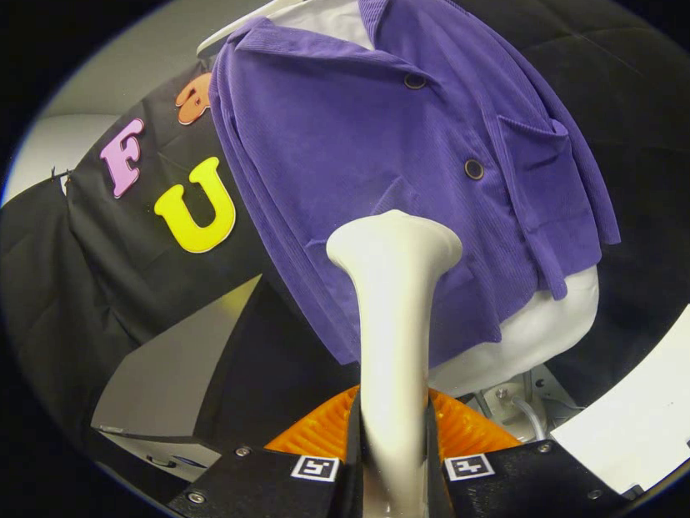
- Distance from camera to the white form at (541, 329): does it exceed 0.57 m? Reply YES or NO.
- NO.
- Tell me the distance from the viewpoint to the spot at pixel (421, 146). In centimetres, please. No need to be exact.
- 24 cm.
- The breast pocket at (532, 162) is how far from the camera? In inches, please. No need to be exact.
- 9 in.
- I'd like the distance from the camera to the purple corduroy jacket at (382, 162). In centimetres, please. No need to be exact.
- 26 cm.
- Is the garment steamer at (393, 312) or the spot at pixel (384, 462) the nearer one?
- The spot at pixel (384, 462).
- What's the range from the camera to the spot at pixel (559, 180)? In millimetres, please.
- 221 mm.
